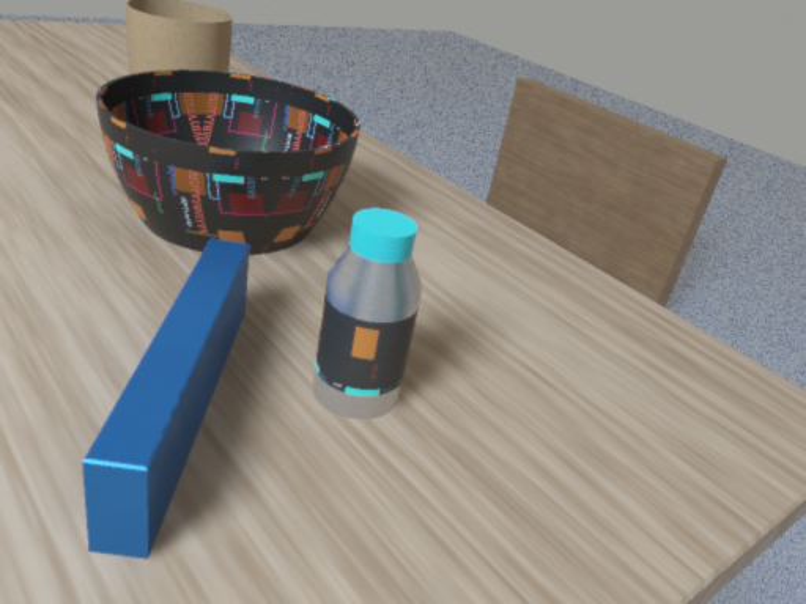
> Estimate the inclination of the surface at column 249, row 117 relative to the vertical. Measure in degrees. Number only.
14
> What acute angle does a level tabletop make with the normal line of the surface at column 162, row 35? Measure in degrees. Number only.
1
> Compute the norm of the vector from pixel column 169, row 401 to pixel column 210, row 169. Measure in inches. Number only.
7.4
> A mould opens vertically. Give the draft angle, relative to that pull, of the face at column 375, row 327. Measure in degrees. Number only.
0
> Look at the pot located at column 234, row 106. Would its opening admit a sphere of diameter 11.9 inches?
No
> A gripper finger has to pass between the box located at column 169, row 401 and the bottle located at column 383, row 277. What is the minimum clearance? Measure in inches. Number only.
1.9
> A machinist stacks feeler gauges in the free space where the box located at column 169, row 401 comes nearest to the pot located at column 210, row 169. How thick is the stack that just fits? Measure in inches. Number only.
1.9
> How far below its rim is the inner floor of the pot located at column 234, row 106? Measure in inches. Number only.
3.1
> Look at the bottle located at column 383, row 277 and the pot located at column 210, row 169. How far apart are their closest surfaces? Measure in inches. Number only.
4.2
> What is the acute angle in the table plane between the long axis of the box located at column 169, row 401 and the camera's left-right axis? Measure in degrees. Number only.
89
